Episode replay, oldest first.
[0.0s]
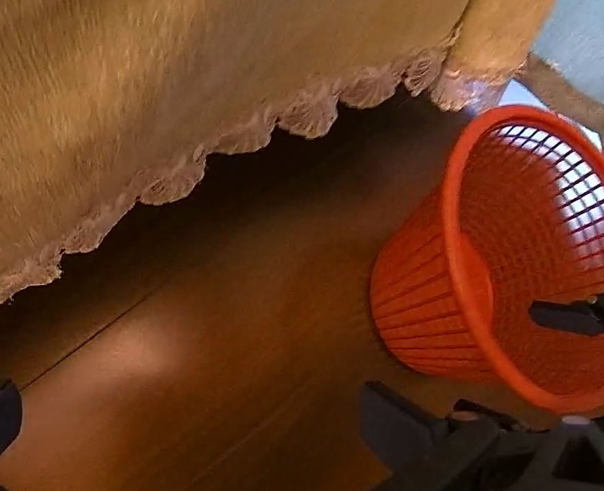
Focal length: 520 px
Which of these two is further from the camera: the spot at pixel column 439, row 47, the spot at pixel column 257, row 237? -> spot at pixel column 257, row 237
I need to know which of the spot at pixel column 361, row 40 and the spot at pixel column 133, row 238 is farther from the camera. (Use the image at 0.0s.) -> spot at pixel column 133, row 238
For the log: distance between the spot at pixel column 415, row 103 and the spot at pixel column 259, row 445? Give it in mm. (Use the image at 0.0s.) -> 360
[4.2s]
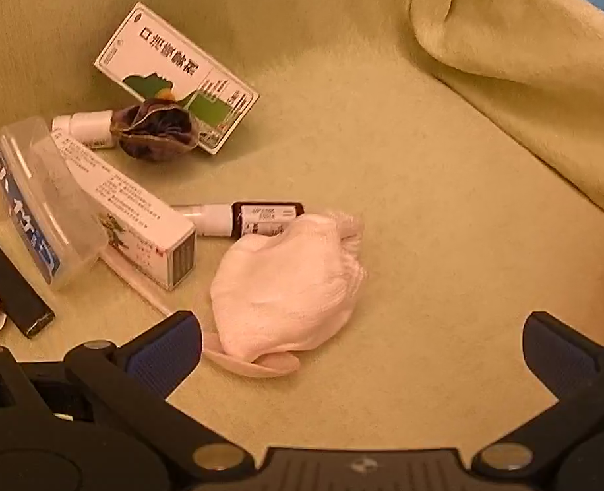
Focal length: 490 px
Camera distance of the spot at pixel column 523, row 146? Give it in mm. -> 499
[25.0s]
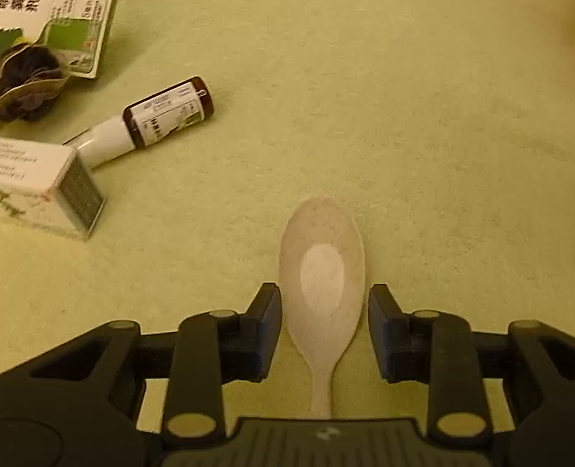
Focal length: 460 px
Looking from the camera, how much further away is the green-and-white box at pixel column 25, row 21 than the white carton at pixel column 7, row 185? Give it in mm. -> 49
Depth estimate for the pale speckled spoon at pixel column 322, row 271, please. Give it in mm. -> 168
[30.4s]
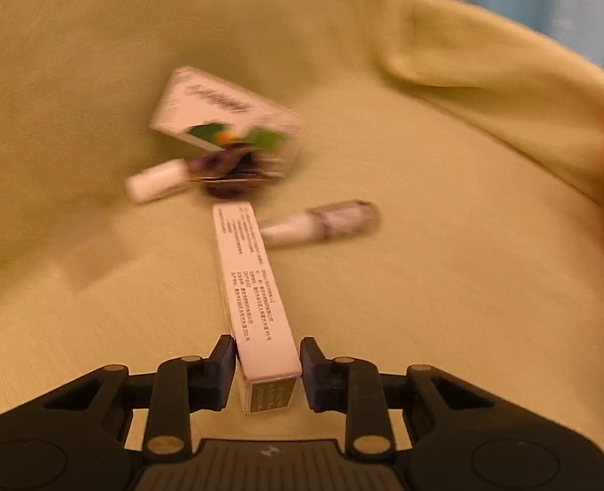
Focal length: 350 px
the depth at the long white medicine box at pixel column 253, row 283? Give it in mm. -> 171
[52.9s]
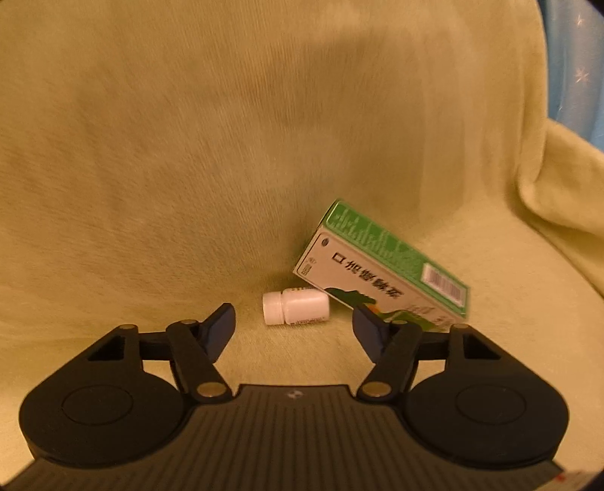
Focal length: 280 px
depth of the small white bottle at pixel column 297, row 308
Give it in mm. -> 191
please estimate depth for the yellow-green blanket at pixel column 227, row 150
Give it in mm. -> 122
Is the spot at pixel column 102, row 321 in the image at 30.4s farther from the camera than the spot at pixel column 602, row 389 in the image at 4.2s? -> yes
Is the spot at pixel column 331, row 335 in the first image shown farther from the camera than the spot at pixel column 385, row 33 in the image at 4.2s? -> no
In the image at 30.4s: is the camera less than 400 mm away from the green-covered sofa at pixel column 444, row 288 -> yes
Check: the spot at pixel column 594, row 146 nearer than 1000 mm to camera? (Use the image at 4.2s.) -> yes
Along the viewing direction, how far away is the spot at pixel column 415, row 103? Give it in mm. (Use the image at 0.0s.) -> 517
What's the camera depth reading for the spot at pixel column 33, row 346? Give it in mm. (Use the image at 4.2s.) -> 241
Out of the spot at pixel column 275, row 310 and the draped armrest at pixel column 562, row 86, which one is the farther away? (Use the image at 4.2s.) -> draped armrest at pixel column 562, row 86
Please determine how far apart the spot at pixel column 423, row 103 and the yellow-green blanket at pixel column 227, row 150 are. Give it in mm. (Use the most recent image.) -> 144
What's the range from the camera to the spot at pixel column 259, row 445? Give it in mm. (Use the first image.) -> 396
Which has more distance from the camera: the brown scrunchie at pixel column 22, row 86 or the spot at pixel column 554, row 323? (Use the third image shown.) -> brown scrunchie at pixel column 22, row 86
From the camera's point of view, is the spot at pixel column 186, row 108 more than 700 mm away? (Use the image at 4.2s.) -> no
